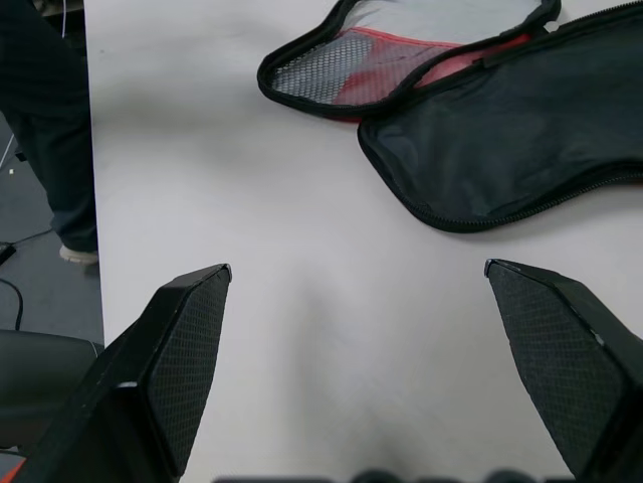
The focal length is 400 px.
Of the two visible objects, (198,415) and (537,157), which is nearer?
(198,415)

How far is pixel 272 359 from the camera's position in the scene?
0.149 metres

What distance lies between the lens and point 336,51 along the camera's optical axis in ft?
0.958

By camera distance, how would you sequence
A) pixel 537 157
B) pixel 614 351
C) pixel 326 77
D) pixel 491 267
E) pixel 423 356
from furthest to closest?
pixel 326 77
pixel 537 157
pixel 423 356
pixel 491 267
pixel 614 351

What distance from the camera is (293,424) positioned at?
0.135 meters

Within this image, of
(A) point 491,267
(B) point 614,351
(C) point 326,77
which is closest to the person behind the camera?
(B) point 614,351

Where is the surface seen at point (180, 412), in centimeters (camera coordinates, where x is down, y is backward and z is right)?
(2.9, -6.8, -2.4)

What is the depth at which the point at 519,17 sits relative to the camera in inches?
11.53

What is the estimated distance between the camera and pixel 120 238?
0.198 m

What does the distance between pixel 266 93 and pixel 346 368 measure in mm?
192

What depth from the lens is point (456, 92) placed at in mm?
238

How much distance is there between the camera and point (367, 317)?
6.19 inches

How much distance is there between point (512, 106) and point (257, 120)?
0.498 ft

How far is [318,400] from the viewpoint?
140mm

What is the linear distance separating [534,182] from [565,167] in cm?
1.8

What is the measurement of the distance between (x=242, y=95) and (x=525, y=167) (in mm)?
184

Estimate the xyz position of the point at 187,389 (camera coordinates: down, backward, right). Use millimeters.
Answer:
(27, -71, -23)

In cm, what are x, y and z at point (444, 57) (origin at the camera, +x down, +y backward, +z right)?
(-11.8, -25.4, 8.2)

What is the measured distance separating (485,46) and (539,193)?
13.5cm

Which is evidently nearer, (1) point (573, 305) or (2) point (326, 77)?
(1) point (573, 305)

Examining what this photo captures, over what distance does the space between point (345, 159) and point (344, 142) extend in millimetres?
15

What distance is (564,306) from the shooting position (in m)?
0.072

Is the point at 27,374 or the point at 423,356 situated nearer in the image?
the point at 423,356
